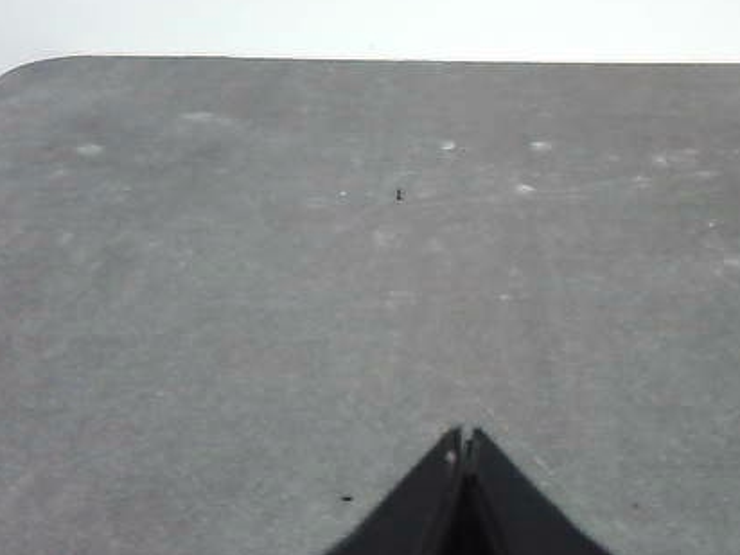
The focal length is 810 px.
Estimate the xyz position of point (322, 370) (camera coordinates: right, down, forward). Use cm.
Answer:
(-2.0, 3.9, 34.6)

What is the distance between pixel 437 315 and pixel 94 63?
1.596 feet

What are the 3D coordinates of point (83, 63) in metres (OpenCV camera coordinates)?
(-0.241, -0.182, 0.735)

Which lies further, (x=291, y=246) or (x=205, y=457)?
(x=291, y=246)

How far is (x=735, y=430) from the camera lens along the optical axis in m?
0.30

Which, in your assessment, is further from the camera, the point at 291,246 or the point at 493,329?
the point at 291,246

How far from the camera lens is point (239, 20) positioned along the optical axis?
73.2cm

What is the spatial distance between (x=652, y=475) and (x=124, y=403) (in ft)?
0.67

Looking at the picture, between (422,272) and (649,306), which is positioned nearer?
(649,306)

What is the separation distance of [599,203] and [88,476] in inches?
12.31

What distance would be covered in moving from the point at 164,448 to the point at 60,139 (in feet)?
1.13

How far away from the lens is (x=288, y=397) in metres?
0.33

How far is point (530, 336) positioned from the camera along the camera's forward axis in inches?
14.16

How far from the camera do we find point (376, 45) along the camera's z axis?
0.73 meters

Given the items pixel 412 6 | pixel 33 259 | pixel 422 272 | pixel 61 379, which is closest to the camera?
pixel 61 379

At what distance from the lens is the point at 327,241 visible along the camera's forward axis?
446 millimetres

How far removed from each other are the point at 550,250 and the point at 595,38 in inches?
14.06

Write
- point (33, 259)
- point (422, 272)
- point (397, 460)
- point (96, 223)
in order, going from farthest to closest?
point (96, 223)
point (33, 259)
point (422, 272)
point (397, 460)

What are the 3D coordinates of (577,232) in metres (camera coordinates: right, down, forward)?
(0.115, -0.025, 0.443)

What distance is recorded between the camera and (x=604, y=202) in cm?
47.6

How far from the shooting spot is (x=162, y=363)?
0.36 metres

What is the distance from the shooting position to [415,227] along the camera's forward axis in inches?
17.99

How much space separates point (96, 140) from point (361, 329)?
0.989ft
